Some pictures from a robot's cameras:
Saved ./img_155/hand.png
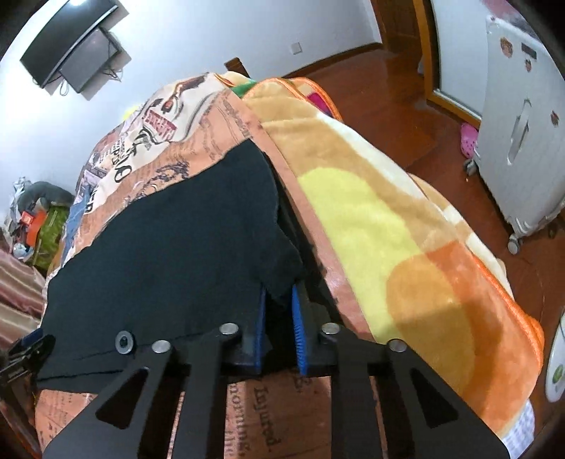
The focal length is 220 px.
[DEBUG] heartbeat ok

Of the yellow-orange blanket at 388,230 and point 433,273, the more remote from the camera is the yellow-orange blanket at 388,230.
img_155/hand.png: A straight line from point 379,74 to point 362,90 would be 31 cm long.
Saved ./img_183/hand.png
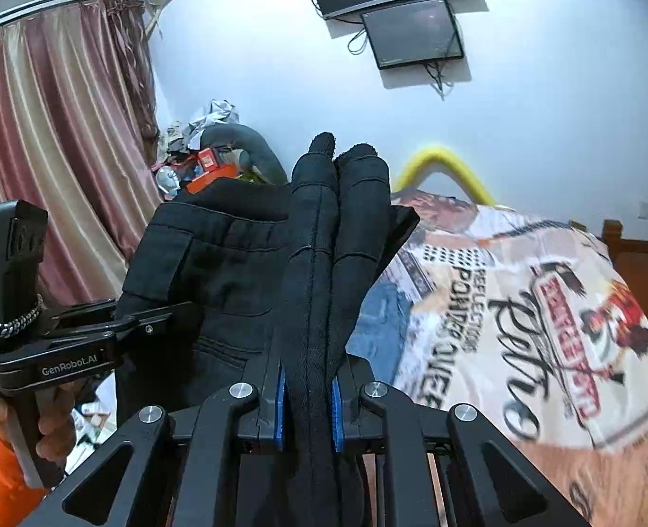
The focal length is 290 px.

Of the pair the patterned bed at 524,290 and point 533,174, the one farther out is point 533,174.
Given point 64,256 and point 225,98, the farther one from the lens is point 225,98.
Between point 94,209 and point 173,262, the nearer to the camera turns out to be point 173,262.
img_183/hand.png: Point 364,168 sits 13 cm from the camera.
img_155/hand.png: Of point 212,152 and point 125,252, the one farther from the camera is point 212,152.
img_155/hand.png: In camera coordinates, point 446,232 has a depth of 12 cm.
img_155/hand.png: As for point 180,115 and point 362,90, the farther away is point 362,90.
